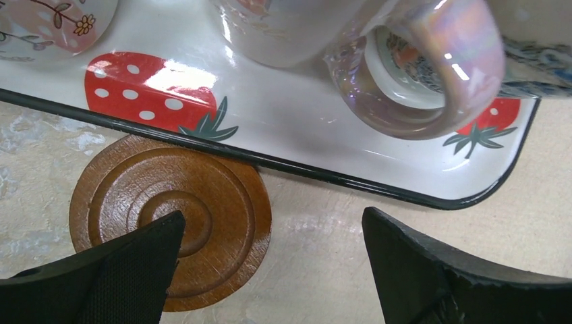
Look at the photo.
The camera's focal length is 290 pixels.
Pulling the coaster near column 148, row 178 to centre it in the picture: is the leading edge its left or right side? Right.
To look directly at the coaster near column 148, row 178, should a person sharing the camera's viewpoint turn right or left? Left.
